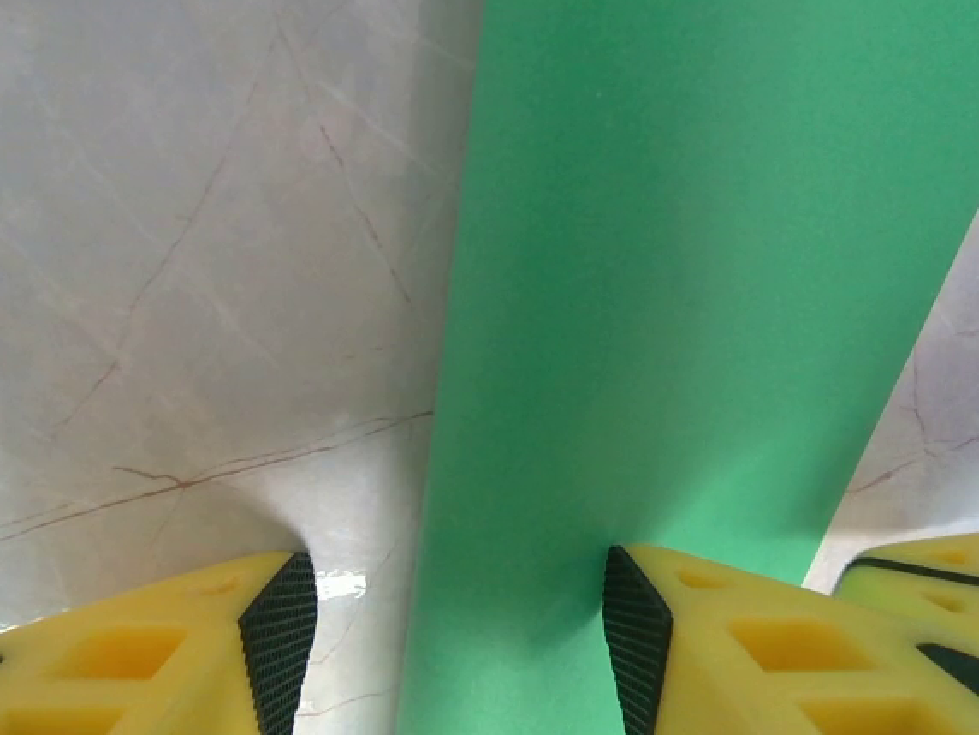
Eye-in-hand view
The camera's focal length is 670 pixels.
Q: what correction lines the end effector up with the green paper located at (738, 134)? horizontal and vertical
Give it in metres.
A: 0.034 right / 0.058 up
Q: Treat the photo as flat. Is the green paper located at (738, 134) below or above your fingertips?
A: above
